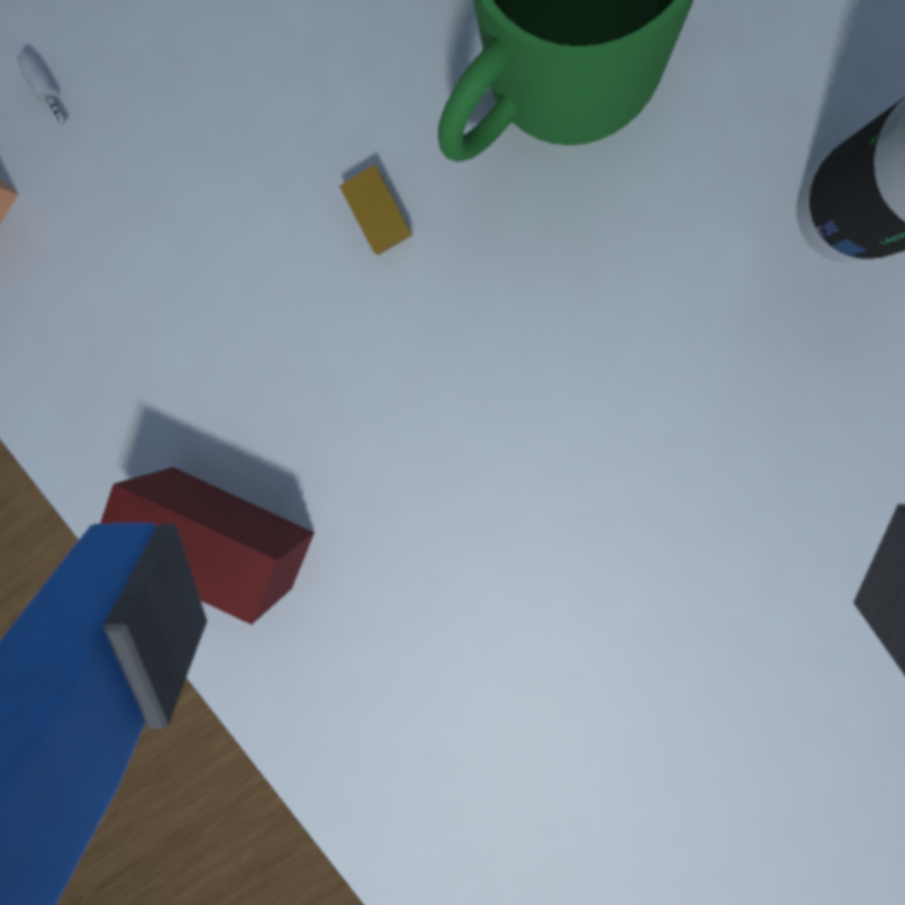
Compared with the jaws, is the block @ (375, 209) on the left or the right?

left

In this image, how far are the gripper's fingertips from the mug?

about 20.7 cm

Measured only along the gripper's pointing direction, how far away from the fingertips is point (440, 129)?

about 20.8 cm

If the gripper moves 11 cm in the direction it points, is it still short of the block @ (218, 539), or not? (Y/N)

Y

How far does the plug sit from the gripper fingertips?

about 37.1 cm

